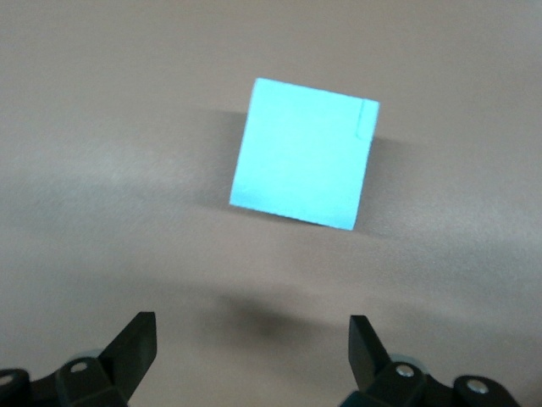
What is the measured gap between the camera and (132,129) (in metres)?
0.219

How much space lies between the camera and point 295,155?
151 millimetres

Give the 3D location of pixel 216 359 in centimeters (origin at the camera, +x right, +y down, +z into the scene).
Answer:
(-3.7, 9.7, 21.0)

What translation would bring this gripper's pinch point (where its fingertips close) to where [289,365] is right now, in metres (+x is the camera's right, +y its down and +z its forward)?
(0.020, 0.038, 0.043)

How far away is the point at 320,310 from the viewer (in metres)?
0.208

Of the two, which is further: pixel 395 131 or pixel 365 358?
pixel 395 131

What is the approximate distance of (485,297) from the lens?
203 millimetres

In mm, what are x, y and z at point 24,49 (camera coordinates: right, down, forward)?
(-172, -109, 225)

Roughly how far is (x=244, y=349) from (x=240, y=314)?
23 millimetres

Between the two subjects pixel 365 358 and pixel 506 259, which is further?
pixel 506 259

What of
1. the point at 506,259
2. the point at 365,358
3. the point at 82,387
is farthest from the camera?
the point at 506,259

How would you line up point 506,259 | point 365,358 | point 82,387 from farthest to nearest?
point 506,259 > point 365,358 > point 82,387

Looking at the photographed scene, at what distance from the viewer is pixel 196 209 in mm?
214

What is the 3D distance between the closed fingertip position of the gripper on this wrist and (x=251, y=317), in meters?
0.046

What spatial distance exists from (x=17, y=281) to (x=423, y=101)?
293mm

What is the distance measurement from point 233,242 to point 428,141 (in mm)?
141

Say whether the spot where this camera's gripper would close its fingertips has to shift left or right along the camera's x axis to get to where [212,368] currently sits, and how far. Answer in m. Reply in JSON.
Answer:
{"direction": "left", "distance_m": 0.029}

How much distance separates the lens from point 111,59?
0.222 metres

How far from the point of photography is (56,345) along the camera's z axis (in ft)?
0.706

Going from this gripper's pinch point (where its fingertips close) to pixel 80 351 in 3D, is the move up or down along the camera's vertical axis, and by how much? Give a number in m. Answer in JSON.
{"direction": "down", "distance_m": 0.033}

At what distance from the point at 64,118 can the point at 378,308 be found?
0.796 feet

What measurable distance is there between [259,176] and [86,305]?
15.5 cm

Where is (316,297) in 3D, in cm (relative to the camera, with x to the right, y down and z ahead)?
(2.7, 5.7, 20.8)

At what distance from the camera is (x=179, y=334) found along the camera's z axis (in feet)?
0.694

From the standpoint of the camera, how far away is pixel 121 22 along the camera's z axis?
22.2 cm

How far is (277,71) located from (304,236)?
11.0 centimetres
